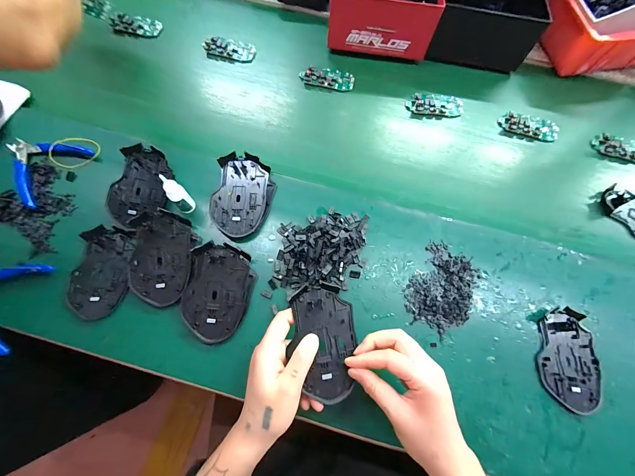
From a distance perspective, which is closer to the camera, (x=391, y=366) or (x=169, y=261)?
(x=391, y=366)

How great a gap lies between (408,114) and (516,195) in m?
0.224

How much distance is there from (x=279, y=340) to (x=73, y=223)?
329 millimetres

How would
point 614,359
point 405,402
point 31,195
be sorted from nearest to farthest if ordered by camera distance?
point 405,402, point 614,359, point 31,195

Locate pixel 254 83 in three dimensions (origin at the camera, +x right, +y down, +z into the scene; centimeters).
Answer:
(-11.3, -28.0, 49.6)

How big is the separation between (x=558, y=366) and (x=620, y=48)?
0.559 metres

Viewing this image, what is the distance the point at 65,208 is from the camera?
382 millimetres

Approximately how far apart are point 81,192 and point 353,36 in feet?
1.679

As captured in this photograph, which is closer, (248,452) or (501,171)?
(248,452)

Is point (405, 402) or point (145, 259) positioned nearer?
point (405, 402)

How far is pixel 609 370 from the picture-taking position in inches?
13.32

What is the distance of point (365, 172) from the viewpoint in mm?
439

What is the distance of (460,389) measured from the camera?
1.074 ft

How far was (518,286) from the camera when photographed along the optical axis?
0.371 m

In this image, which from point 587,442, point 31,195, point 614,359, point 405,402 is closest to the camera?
point 405,402

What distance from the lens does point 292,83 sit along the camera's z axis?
50.2 cm

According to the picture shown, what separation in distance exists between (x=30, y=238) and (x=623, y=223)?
84.8 cm

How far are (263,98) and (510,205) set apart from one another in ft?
1.454

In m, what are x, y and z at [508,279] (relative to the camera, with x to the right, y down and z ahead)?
(0.260, 0.057, 0.374)

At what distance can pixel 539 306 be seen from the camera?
364mm

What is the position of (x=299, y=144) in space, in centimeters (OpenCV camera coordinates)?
(-3.0, -15.5, 45.4)

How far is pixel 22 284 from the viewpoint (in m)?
0.351

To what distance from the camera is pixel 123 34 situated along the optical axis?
52.5 cm
